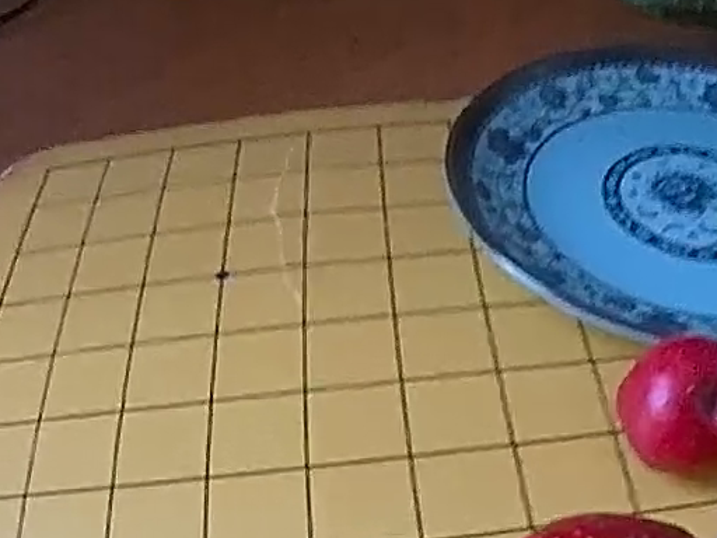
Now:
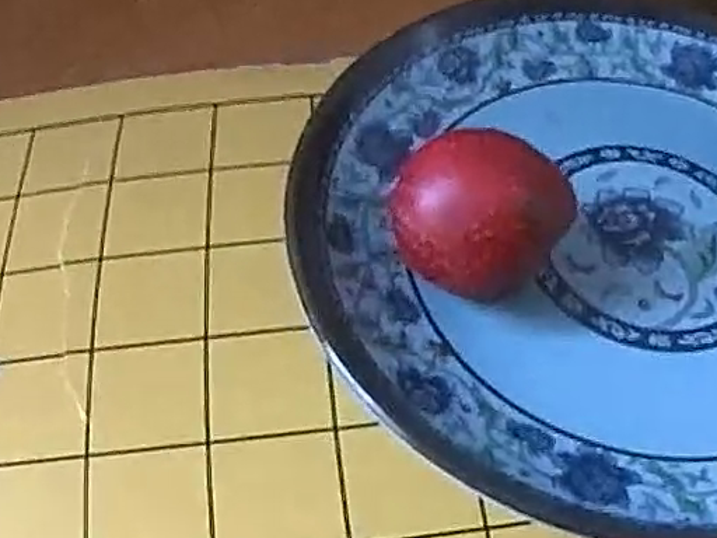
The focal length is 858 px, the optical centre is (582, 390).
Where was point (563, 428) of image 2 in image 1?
[642, 299]
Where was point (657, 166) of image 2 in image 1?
[698, 157]
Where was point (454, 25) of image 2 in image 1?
[547, 69]
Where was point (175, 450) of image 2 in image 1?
[371, 318]
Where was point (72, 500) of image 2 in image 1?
[294, 348]
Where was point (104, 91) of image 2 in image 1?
[291, 117]
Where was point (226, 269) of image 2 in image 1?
[400, 218]
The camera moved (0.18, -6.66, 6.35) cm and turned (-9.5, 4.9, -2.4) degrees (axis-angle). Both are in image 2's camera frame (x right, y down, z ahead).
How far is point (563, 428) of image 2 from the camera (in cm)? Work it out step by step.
In image 1: (642, 299)
Lens distortion: small
Without the rotation = (642, 299) rotated by (9.5, -4.9, 2.4) degrees = (576, 153)
Shift in y = 153 − 428 = -275 px
Pixels from centre = 153 − 390 = -237 px
Depth = (focal length × move down − pixels from centre × move ahead) / shift = (858 × (-6.66) − (-237) × 6.35) / (-275) = (-5714.28 − (-1504.95)) / (-275) = -4209.33 / (-275) = 15.3 cm
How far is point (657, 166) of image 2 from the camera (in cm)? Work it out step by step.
In image 1: (698, 157)
Lens distortion: too large to triangulate
Depth by eye ≈ 19.2 cm
